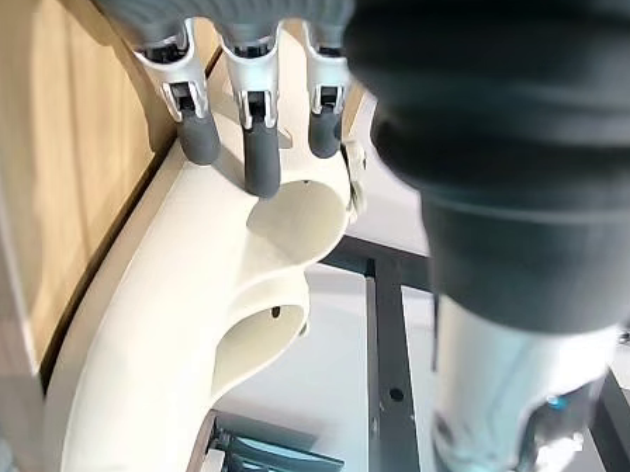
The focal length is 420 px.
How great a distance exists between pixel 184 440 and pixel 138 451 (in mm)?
20

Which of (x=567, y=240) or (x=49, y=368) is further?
(x=49, y=368)

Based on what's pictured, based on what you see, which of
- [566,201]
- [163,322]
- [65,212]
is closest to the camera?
[566,201]

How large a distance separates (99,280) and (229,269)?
0.040 m

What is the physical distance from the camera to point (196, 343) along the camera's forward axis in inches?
4.55

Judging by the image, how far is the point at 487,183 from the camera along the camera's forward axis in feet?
0.152

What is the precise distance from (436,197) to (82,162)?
59mm

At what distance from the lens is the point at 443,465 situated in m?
0.080

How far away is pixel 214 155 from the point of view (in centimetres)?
13.0

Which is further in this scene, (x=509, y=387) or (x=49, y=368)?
(x=49, y=368)

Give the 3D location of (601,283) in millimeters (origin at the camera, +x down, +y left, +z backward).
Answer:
(5, -31, -49)

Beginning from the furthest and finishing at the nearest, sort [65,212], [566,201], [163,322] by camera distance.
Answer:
[163,322] → [65,212] → [566,201]

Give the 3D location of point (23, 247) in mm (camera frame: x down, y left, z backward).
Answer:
(2, 45, -61)

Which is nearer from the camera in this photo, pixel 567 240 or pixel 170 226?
pixel 567 240

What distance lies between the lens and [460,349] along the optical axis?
6.3 centimetres

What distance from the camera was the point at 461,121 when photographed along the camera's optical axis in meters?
0.045

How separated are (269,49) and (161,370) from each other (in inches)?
3.21

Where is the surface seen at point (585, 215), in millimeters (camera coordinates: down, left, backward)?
(-2, -27, -45)

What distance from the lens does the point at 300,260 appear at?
0.178 meters

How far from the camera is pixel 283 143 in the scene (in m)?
0.151

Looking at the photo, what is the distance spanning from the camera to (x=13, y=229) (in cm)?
5.8

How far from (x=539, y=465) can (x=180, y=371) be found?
8.1 centimetres

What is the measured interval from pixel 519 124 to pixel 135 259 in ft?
0.311
